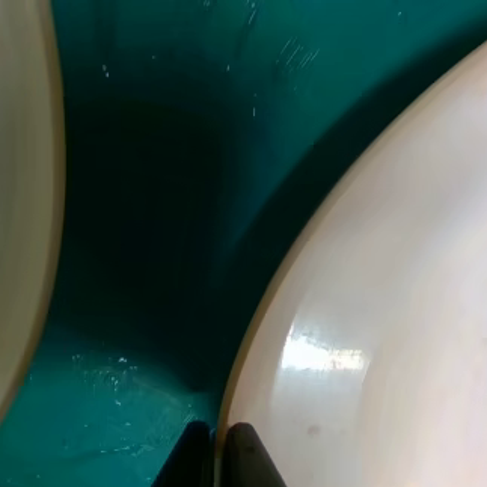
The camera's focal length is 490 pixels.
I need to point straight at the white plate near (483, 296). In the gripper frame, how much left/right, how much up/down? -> 5.8 centimetres right, 2.1 centimetres up
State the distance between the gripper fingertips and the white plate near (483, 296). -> About 6.6 centimetres
